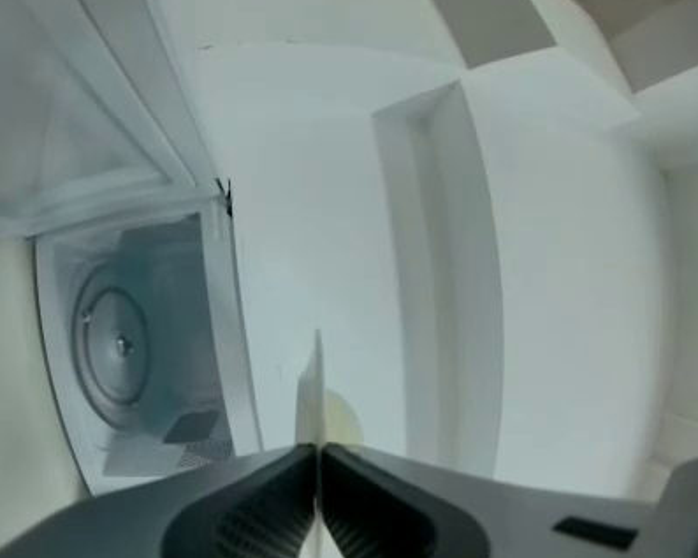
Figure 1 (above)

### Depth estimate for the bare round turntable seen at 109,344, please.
269 mm

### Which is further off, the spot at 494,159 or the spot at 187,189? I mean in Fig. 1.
The spot at 494,159

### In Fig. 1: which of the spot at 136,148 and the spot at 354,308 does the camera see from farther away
The spot at 354,308

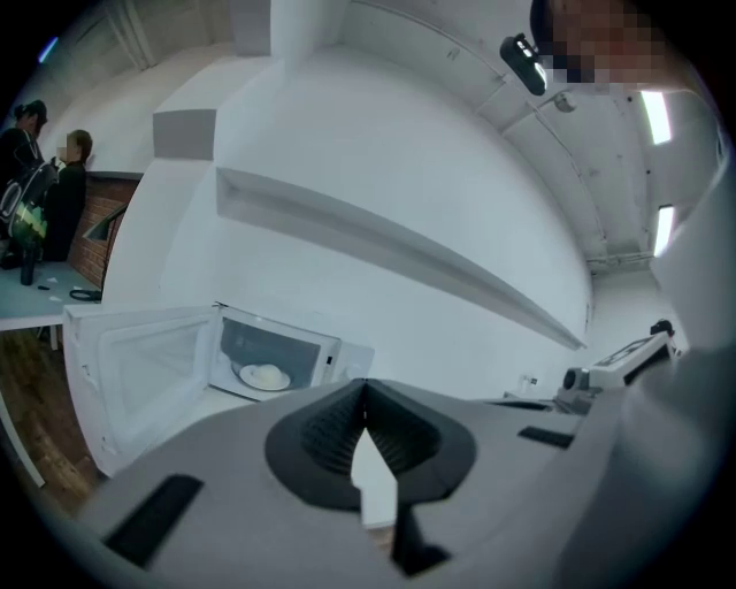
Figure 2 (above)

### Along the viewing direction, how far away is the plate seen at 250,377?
421 mm

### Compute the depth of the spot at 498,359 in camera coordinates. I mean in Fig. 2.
1049 mm

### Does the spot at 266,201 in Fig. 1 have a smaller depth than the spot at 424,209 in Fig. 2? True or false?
True

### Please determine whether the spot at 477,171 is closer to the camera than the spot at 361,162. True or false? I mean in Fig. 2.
False

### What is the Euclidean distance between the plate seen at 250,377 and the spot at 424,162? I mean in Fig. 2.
1156 mm

